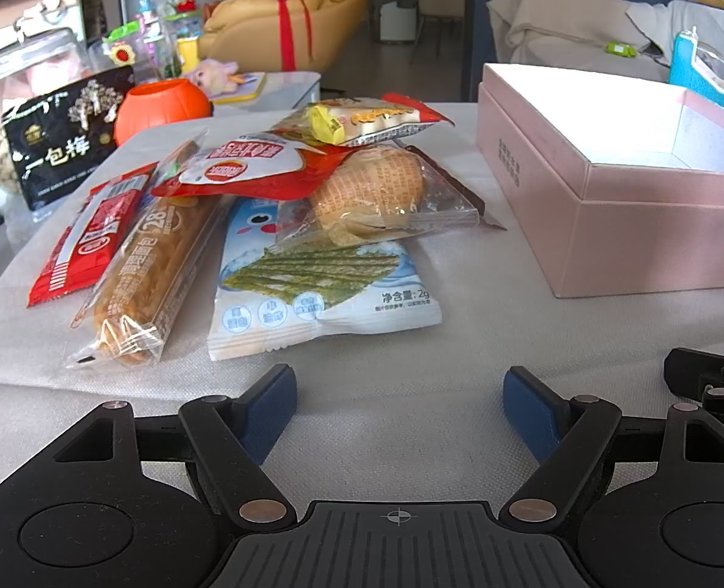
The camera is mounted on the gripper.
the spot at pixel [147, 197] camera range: 269 millimetres.
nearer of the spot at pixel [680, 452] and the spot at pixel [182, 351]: The spot at pixel [680, 452].
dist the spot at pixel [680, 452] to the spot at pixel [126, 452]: 102 millimetres.
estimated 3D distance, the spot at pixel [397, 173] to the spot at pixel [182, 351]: 121 millimetres.
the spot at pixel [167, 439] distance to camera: 89 millimetres.
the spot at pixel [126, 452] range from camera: 74 millimetres.
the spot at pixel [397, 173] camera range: 201 millimetres.
